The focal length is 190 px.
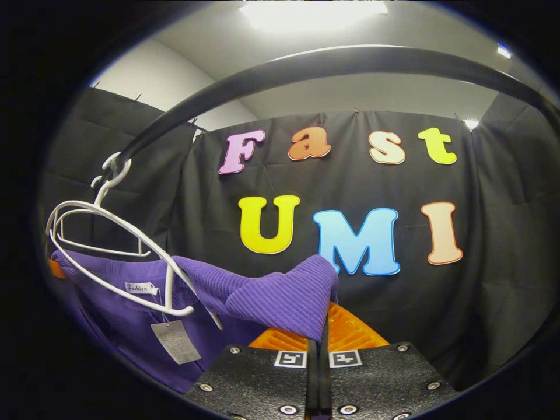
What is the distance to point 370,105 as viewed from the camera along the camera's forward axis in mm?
2375

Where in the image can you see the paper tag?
(175, 341)

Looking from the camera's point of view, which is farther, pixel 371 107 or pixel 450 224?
pixel 371 107

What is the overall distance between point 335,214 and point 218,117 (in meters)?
2.19

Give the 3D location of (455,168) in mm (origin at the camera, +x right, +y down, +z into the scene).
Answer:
(921, -274, 648)

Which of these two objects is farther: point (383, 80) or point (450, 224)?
point (383, 80)

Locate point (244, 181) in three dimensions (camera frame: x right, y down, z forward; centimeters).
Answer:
(-21.7, -19.1, 110.8)

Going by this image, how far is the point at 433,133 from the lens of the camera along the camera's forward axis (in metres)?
0.75

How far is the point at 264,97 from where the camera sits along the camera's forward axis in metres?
2.58

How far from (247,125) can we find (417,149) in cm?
117.6

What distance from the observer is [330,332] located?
0.09 m

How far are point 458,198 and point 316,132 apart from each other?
36.36 inches

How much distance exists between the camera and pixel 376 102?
2.27 meters

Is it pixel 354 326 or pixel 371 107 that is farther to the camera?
pixel 371 107

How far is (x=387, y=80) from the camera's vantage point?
1.72m

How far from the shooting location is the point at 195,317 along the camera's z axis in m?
0.17

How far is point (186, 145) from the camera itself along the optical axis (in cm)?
135.3

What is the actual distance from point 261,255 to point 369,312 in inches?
23.64
